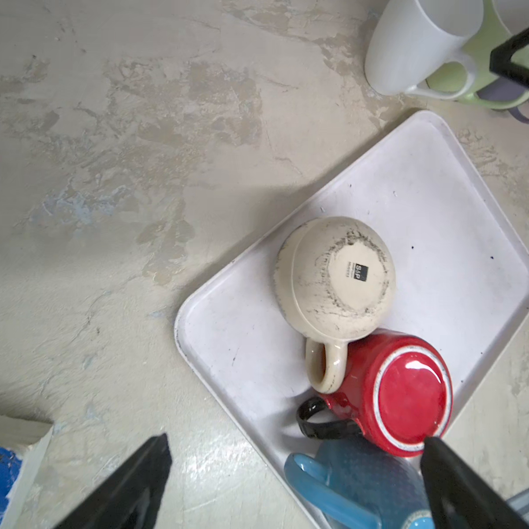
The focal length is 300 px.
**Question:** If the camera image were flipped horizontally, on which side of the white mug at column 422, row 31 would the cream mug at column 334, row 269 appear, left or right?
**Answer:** right

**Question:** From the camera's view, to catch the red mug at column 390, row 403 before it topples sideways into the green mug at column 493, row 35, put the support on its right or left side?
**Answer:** right

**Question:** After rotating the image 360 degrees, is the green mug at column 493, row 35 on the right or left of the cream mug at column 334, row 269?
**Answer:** right

